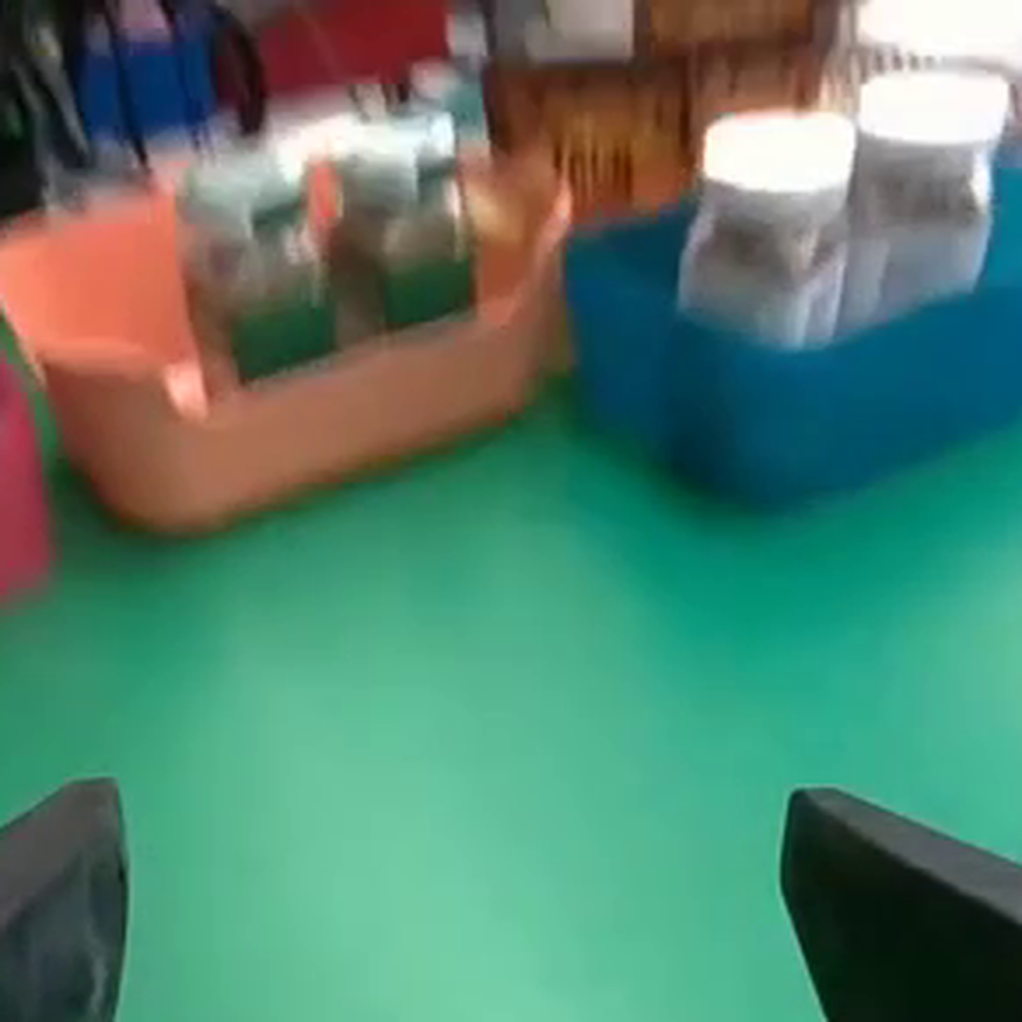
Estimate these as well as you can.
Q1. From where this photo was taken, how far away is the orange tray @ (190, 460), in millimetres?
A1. Looks like 384 mm.

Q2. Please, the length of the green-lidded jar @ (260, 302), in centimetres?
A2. I'd say 7.3 cm.

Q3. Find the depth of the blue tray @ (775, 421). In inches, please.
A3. The blue tray @ (775, 421) sits about 14.2 in away.

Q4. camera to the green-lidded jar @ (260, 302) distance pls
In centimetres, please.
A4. The depth is 38.0 cm.

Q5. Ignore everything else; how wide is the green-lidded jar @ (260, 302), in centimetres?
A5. I'd say 4.6 cm.

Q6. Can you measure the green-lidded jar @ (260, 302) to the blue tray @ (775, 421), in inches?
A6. Just about 6.8 in.

